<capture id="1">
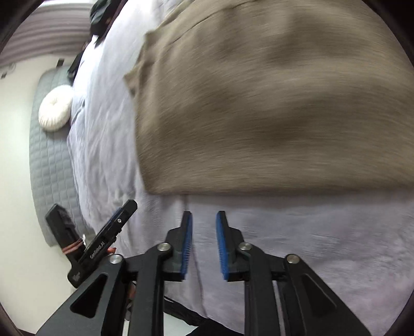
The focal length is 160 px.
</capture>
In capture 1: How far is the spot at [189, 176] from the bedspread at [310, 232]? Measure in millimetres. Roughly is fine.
125mm.
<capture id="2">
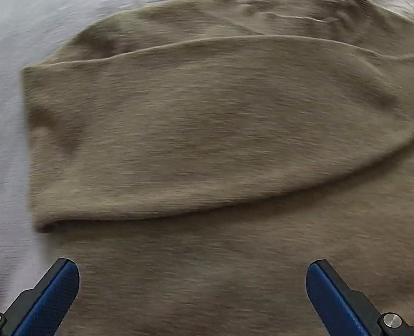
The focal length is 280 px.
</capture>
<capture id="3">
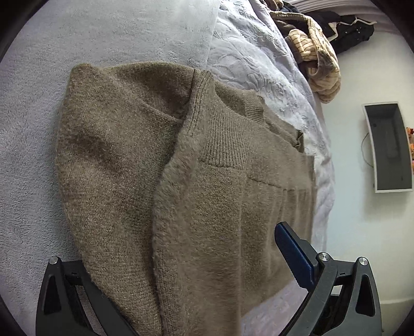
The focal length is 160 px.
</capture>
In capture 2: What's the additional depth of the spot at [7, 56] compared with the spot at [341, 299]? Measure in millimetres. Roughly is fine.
135mm.
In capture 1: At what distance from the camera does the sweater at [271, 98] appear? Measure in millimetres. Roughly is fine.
101mm.
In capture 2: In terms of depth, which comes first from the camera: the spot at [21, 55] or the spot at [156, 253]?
The spot at [156, 253].
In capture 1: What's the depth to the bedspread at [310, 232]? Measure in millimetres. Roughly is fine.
101mm.
